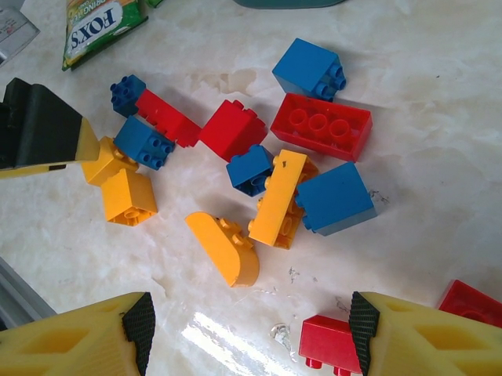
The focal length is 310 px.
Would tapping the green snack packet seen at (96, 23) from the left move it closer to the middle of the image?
yes

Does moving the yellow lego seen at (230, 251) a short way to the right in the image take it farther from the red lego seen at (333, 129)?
no

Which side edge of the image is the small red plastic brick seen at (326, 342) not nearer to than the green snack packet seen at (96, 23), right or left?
left

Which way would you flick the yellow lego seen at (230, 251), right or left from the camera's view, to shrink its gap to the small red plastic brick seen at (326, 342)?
right

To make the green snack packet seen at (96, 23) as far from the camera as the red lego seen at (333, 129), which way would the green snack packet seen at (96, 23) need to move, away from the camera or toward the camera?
toward the camera

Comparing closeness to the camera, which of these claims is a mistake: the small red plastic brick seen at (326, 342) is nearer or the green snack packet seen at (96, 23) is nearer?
the green snack packet is nearer

